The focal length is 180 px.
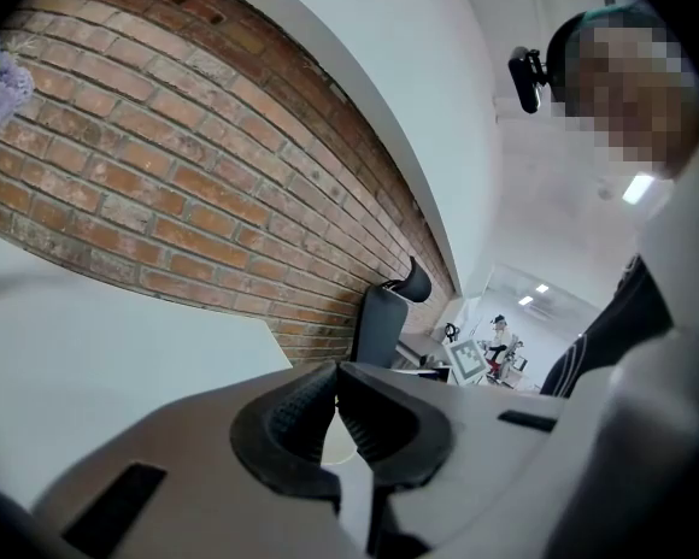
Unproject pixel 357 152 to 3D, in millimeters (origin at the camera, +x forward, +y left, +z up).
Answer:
(508, -30, 406)

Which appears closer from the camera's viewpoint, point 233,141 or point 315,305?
point 233,141

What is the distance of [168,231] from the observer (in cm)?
27.1

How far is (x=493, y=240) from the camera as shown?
7.416ft

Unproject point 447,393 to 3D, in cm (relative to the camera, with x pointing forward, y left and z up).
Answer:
(6.5, -4.1, -4.8)

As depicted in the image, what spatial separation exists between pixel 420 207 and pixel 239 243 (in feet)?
2.833

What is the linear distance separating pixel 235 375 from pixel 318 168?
0.543 m

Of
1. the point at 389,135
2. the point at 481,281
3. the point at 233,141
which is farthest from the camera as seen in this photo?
the point at 481,281

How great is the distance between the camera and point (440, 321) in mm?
2414

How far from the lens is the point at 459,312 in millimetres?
2346

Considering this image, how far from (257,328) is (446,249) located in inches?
46.35

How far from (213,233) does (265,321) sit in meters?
0.311

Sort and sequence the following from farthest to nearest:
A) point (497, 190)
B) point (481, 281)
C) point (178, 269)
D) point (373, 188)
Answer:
point (481, 281), point (497, 190), point (373, 188), point (178, 269)

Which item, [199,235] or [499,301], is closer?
[199,235]

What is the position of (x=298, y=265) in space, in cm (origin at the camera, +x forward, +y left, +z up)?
(54.0, 15.6, 4.2)

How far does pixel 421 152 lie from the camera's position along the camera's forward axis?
50.3cm

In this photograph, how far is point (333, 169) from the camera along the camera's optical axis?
48.1 cm

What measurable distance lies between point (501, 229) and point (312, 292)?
297.9 centimetres

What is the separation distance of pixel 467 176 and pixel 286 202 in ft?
3.373

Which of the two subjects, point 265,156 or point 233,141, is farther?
point 265,156

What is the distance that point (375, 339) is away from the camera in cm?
77.3

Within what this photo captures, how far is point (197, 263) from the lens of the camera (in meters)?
0.339

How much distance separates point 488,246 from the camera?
2274 mm
